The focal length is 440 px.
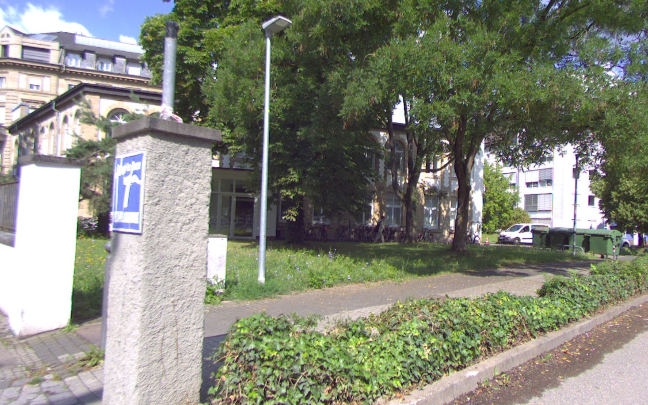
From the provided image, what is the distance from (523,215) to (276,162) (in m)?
46.1

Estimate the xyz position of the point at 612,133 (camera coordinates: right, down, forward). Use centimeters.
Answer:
(625, -144, 915)

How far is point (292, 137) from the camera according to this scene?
13.8 metres

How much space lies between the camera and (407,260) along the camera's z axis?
39.6 feet

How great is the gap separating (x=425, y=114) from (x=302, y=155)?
646 cm

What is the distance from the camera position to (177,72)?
310 cm

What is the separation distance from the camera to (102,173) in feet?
60.3

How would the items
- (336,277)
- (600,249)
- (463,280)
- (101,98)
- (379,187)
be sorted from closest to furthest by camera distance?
(336,277)
(463,280)
(600,249)
(101,98)
(379,187)

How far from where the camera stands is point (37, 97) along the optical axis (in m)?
47.8

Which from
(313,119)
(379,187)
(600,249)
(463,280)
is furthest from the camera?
(379,187)

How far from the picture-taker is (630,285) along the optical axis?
8143mm

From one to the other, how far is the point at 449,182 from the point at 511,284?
21.9 m

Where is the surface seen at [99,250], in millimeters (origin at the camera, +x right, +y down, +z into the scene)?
(-6869, 1405, 13946)

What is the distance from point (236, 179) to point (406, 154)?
37.2 ft

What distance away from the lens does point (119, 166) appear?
17.3 metres

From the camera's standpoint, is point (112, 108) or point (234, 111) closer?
point (234, 111)

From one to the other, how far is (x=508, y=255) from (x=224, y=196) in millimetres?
16269

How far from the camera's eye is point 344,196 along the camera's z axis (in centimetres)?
1424

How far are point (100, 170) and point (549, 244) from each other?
23370mm

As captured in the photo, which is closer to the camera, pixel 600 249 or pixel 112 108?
pixel 600 249

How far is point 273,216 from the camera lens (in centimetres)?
2495

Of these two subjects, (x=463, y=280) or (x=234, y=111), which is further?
(x=234, y=111)

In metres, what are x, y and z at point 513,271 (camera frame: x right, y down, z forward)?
(5.16, 1.80, 11.61)
